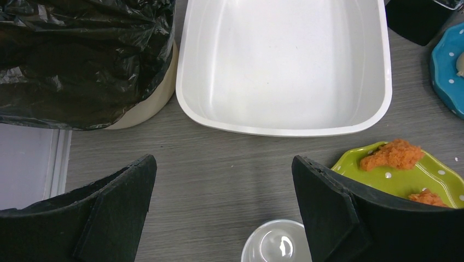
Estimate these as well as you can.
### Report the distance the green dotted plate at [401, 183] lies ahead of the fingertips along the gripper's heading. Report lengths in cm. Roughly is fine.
7 cm

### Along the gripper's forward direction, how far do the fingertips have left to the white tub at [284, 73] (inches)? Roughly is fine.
10 in

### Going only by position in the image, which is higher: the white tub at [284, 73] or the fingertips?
The white tub at [284, 73]

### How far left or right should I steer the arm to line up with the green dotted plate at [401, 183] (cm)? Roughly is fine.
Right: 23 cm

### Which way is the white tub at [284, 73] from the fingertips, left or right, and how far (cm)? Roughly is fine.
Right: 9 cm

